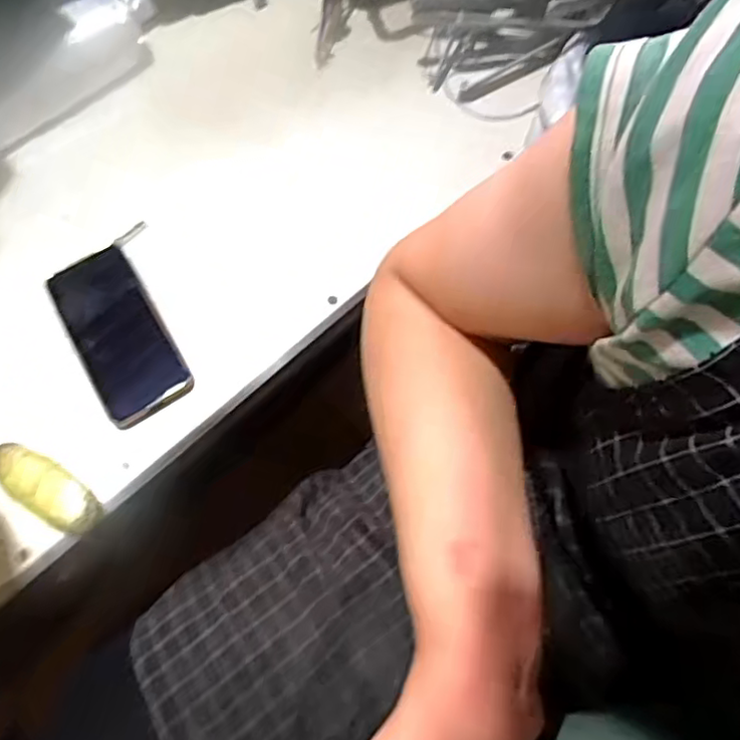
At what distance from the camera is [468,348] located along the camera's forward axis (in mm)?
364

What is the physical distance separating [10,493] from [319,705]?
273mm

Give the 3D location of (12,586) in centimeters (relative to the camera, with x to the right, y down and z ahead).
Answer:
(-27.7, 16.1, 49.1)

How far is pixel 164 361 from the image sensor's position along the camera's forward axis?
546 mm

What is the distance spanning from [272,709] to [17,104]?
23.67 inches

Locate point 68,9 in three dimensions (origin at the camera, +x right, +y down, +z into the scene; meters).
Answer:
(-0.328, -0.391, 0.588)

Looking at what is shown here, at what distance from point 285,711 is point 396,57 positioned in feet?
2.026

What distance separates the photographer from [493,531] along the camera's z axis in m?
0.317

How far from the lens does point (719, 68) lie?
0.186 meters

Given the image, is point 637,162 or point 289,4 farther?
point 289,4

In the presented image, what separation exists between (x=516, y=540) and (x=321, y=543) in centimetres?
20.1

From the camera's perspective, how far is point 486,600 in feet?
0.971

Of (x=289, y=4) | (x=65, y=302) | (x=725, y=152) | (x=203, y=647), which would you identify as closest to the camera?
(x=725, y=152)

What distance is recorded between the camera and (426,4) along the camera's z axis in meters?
0.617

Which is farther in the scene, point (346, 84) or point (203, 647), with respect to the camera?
point (346, 84)

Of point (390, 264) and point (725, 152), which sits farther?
point (390, 264)

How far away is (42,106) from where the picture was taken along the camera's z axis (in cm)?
60.7

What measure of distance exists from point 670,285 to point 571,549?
0.226 meters

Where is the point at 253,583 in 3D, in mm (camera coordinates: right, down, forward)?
(-86, 143, 468)

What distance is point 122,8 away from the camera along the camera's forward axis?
2.051ft

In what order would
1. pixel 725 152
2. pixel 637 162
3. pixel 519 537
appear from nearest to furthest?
pixel 725 152
pixel 637 162
pixel 519 537

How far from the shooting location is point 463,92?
2.126 ft
